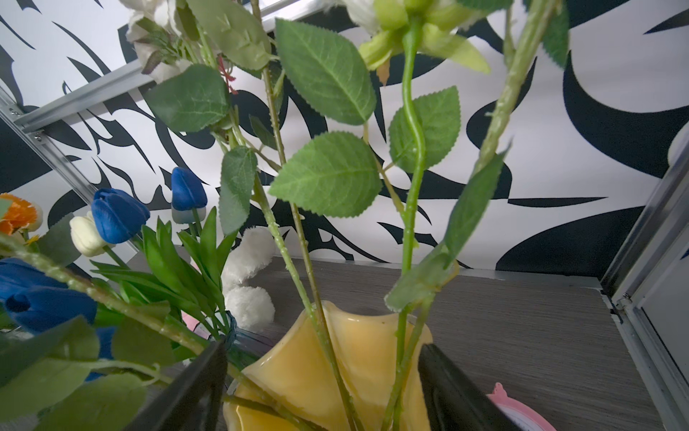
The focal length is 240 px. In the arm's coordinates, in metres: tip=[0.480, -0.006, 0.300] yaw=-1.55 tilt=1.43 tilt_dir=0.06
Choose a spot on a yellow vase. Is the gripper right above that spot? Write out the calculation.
Yellow vase: at (373, 352)
Going straight down, the gripper lands: below the image
Gap right in the image ≈ 0.008 m
Gap up in the image ≈ 0.040 m
Image right, in the arm's axes = (cos(yaw), sin(yaw)) = (cos(-1.55), sin(-1.55)) = (0.021, -1.000)
Image up, in the arm's axes = (-sin(yaw), cos(yaw)) = (1.000, 0.021)
Move = gap right × image right + gap up × image up = 0.008 × (0.021, -1.000) + 0.040 × (1.000, 0.021) = (0.040, -0.007) m
Target = tip + move = (0.480, -0.006) + (0.040, -0.007) = (0.520, -0.013) m
Distance to move = √(0.040² + (-0.007)²) = 0.041 m
Lined up (within 0.02 m)? 0.041 ≥ 0.02, so no
